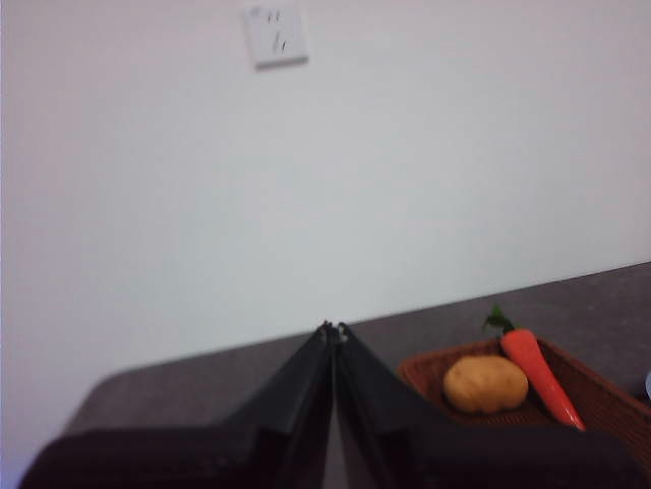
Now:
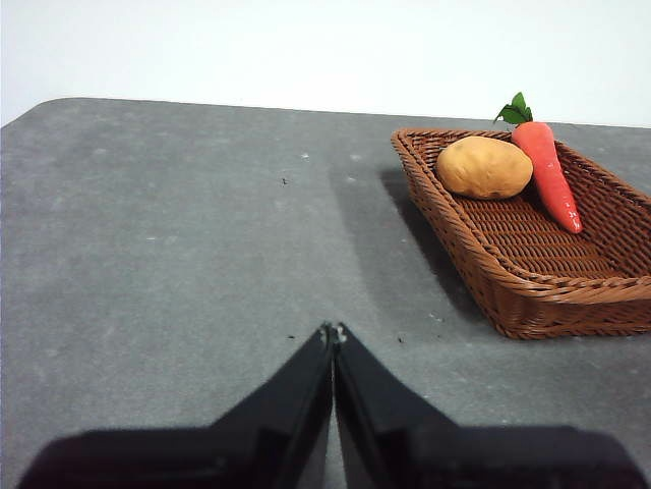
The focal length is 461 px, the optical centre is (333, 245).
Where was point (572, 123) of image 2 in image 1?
[558, 280]
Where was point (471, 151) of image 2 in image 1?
[469, 376]
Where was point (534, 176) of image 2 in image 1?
[531, 384]
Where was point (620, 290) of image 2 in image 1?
out of view
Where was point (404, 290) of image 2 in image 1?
out of view
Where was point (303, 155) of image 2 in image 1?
hidden
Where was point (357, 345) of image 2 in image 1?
on the gripper
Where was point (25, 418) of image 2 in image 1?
out of view
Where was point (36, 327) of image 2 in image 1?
out of view
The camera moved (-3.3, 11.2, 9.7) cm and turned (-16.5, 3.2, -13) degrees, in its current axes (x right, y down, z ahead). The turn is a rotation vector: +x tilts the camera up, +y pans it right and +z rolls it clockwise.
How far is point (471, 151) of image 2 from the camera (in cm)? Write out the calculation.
In image 1: (469, 376)
Lens distortion: small
Corrected for the turn = (469, 376) rotated by (16.5, -3.2, 13) degrees = (420, 263)
Parallax in y = 263 - 151 = 112 px
Pixels from centre = 263 - 245 = 18 px
Depth = (focal length * move down - pixels from centre * move ahead) / parallax = (461 * 11.2 - 18 * 9.7) / 112 = (5163.2 - 174.6) / 112 = 4988.6 / 112 = 44.5 cm
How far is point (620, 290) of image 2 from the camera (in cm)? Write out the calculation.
In image 1: out of view, so can't triangulate
Depth ≈ 27.0 cm
